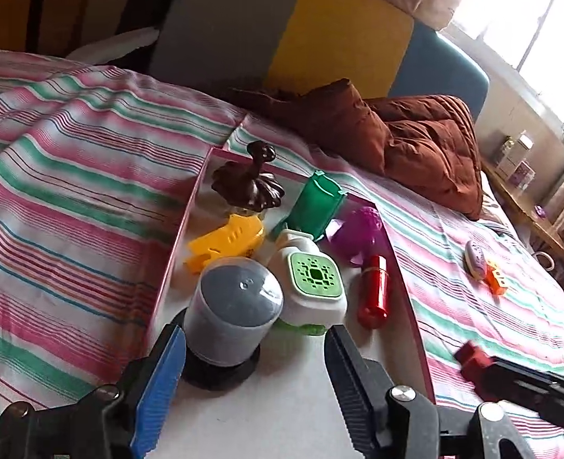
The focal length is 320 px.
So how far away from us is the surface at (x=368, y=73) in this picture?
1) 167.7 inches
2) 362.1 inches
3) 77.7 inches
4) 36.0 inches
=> 4
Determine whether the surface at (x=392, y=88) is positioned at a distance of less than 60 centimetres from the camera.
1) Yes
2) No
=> 2
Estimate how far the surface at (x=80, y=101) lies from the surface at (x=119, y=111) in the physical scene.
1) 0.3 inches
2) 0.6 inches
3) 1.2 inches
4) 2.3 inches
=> 4
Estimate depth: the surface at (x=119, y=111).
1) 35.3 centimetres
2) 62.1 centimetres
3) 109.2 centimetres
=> 1
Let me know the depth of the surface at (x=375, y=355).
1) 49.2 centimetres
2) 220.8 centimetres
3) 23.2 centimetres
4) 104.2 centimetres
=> 3
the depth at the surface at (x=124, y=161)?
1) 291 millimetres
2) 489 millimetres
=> 1
